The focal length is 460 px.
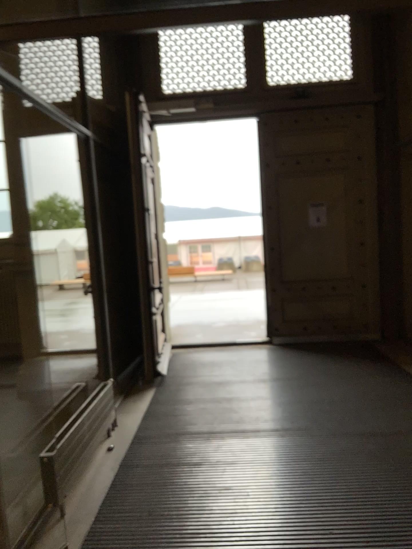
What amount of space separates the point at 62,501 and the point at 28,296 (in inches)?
97.4

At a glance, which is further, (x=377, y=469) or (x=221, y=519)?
(x=377, y=469)

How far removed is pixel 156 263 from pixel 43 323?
1277 millimetres

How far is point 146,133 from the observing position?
4.45 meters

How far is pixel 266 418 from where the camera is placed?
11.8ft

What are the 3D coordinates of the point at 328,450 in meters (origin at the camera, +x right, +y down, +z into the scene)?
(0.79, 1.16, 3.03)

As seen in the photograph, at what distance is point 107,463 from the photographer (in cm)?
305

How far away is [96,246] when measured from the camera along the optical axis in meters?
4.38

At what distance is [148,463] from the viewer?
300cm

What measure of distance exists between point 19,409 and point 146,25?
339 centimetres

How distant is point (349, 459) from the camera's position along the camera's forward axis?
114 inches

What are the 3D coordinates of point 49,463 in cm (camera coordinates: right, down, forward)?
(-80, 97, 236)

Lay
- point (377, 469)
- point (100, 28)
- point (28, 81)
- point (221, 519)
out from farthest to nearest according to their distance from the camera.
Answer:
point (28, 81)
point (377, 469)
point (221, 519)
point (100, 28)

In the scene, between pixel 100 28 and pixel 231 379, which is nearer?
pixel 100 28

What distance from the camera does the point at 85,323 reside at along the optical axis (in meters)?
4.62

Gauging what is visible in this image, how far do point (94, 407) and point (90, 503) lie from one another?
2.05ft

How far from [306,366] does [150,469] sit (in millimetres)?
2385

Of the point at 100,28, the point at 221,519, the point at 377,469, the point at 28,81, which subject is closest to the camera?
the point at 100,28

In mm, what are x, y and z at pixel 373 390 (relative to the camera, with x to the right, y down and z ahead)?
(1457, 1028, 4055)

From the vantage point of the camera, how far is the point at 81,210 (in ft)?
15.1

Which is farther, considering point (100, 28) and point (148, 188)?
point (148, 188)

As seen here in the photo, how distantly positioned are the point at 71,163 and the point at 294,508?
11.9ft

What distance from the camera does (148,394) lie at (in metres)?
4.26
